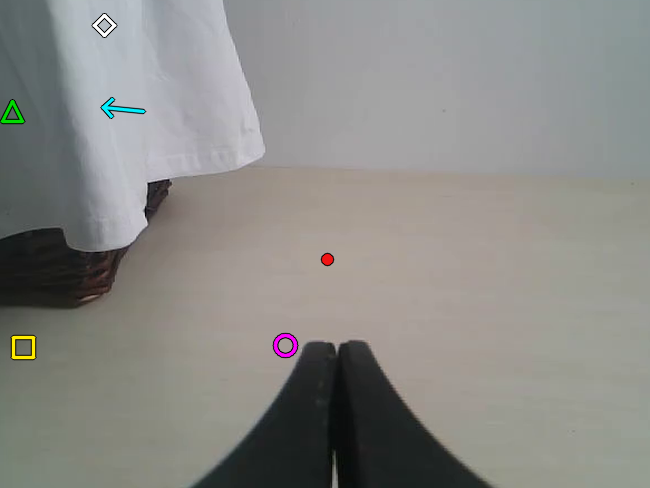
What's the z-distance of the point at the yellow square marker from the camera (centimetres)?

~39.9 centimeters

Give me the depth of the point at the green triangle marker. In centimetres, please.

~34.2 centimeters

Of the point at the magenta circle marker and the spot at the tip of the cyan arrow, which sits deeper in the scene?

the point at the magenta circle marker

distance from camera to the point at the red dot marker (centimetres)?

~51.0 centimeters

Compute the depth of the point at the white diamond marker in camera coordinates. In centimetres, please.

~33.6 centimeters

